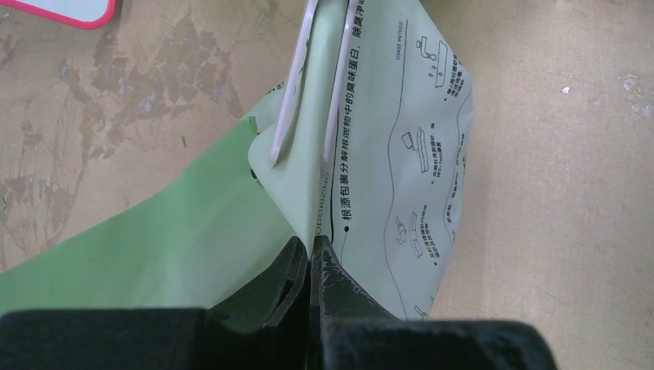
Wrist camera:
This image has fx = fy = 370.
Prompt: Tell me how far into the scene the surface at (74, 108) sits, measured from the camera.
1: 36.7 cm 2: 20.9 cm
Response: 1

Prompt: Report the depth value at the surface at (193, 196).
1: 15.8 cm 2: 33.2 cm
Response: 1

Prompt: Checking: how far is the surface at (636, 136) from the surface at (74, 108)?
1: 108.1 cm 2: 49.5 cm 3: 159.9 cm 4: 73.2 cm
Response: 2

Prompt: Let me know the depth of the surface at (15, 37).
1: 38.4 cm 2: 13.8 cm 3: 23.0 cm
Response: 1

